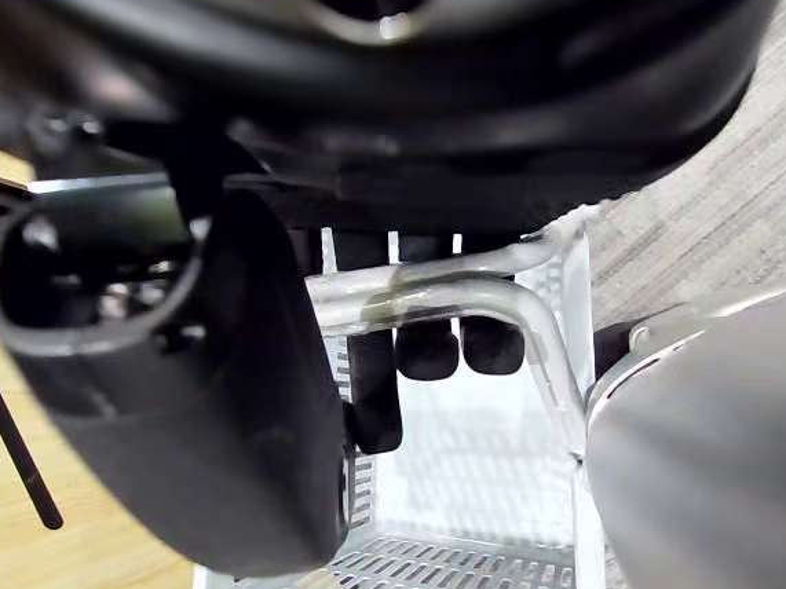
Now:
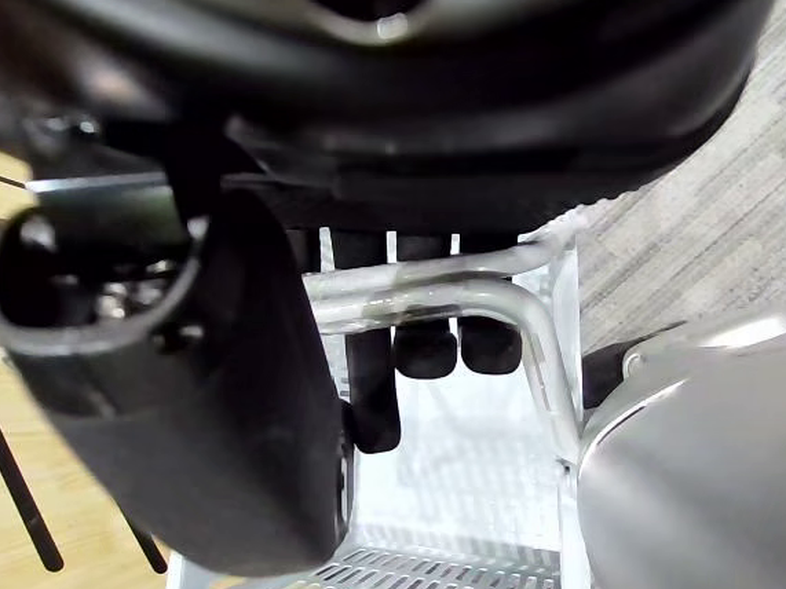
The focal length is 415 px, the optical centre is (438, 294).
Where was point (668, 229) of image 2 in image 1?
[678, 207]
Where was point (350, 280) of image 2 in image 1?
moved
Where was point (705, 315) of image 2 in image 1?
[710, 296]
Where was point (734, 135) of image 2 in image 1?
[748, 114]
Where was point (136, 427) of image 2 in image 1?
on the gripper
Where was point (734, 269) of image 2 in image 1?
[741, 250]
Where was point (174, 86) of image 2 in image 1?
on the gripper
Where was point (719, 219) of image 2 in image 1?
[729, 200]
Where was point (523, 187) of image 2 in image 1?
on the gripper
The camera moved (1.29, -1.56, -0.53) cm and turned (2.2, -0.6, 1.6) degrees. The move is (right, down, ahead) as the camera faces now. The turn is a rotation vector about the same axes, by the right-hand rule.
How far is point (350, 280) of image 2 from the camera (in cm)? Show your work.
Same point in image 1: it moved, so can't triangulate
Depth ≈ 8.7 cm
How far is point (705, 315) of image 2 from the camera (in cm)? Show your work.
Same point in image 1: (710, 296)
Lens distortion: small
Corrected for the turn = (710, 296) rotated by (-2.2, 0.6, -1.6) degrees = (717, 304)
Shift in x = 717 - 705 = 12 px
Pixels from centre = 717 - 438 = 279 px
Depth = (focal length * move right - pixels from centre * move ahead) / shift = (415 * 1.29 - 279 * (-0.53)) / 12 = (535.35 - (-147.87)) / 12 = 683.22 / 12 = 56.9 cm
